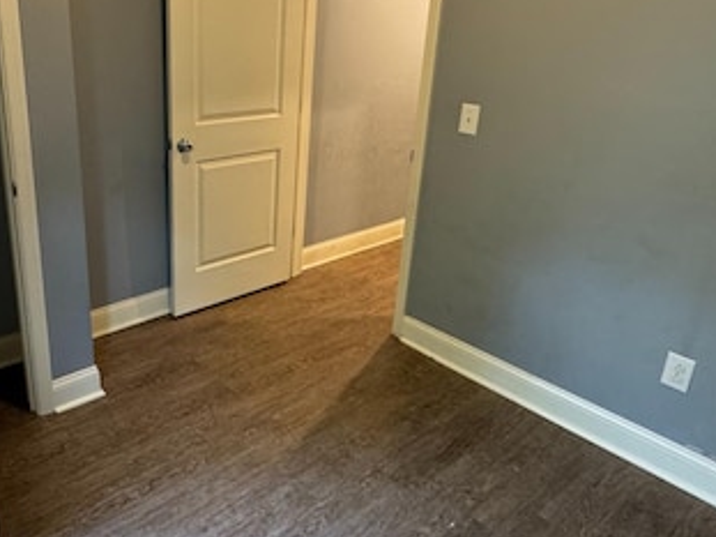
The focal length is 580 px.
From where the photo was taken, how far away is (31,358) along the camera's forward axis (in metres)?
2.03

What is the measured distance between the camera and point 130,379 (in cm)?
240

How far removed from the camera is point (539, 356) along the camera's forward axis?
2.55 metres

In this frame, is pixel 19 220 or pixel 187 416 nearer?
pixel 19 220

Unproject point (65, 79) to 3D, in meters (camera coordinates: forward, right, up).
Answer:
(1.81, -1.02, 0.65)

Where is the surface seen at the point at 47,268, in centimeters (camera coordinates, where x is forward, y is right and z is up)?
(198, -115, 0)

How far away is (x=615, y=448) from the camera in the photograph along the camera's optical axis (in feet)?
7.99

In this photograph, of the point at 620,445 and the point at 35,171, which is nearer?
the point at 35,171

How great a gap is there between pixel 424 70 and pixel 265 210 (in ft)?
3.71

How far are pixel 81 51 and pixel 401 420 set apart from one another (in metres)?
1.98

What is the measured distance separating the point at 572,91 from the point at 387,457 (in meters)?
1.45

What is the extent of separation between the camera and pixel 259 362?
8.65ft

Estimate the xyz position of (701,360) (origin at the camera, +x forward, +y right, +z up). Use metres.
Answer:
(2.19, 1.07, -0.27)

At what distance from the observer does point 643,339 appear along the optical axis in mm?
2288

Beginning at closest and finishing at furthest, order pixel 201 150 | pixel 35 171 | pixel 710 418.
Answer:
pixel 35 171 → pixel 710 418 → pixel 201 150

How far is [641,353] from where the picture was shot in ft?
7.56

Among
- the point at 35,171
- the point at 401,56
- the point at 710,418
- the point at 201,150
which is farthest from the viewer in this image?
the point at 401,56

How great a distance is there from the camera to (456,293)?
107 inches

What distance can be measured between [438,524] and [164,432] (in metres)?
0.98

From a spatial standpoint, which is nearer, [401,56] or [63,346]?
[63,346]

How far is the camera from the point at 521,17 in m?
2.22

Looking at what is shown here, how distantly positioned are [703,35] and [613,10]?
274 millimetres

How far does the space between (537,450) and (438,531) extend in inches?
23.4
